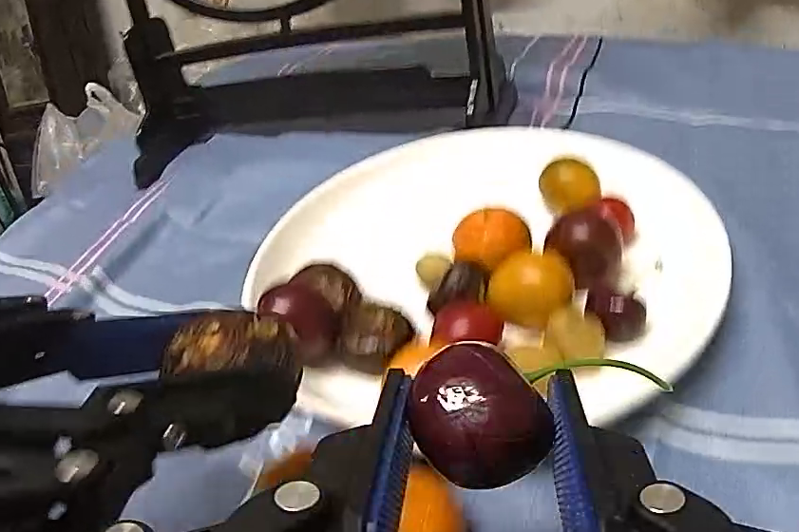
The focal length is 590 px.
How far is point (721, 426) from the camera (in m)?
0.23
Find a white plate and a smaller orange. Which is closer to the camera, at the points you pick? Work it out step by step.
White plate: at (395, 207), depth ≈ 38.4 cm
Smaller orange: at (485, 237), depth ≈ 30.5 cm
Comparison: 30.5 < 38.4
Answer: smaller orange
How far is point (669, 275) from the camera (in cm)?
29.9
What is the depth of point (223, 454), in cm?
24.6
